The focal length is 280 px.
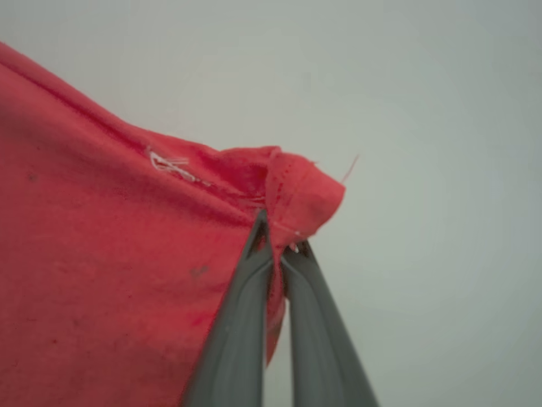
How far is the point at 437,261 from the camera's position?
30.0 centimetres

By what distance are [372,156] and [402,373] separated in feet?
0.875

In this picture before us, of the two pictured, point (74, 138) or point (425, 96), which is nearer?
point (74, 138)

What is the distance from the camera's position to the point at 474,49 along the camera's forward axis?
25.1 cm

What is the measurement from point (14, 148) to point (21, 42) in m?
0.112

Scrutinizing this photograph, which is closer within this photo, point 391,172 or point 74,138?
point 74,138

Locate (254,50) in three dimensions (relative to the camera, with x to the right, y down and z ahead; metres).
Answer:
(-0.016, -0.142, 0.255)

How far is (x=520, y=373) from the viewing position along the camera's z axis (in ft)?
1.102

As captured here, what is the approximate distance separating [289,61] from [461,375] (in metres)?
0.420

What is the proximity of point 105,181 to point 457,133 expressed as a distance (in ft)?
1.091

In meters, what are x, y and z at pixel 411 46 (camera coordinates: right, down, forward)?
(0.132, -0.148, 0.253)

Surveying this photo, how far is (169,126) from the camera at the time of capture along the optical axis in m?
0.264

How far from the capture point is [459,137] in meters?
0.274

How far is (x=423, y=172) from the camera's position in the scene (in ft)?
0.918

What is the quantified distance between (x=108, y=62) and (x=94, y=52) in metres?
0.016

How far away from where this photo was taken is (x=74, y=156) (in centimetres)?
22.1

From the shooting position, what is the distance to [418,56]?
0.256 meters

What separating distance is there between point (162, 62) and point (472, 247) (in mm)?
372

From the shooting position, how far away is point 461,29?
24.6 centimetres

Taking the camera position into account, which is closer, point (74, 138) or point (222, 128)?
point (74, 138)

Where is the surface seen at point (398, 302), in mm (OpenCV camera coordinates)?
(145, 111, 310)
